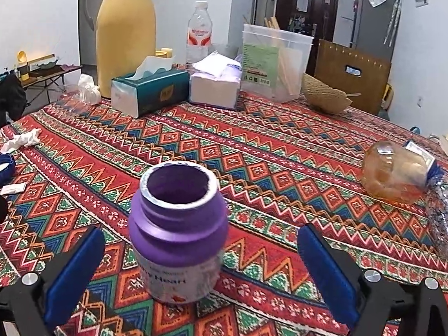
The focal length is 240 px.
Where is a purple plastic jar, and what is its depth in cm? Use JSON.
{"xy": [178, 231], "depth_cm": 11.8}
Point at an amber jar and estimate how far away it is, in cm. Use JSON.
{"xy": [393, 170], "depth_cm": 23.3}
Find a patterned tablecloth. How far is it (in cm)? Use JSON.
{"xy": [281, 172], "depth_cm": 31.0}
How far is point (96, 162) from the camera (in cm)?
29.9
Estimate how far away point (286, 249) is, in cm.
20.7
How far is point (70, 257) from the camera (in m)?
0.08
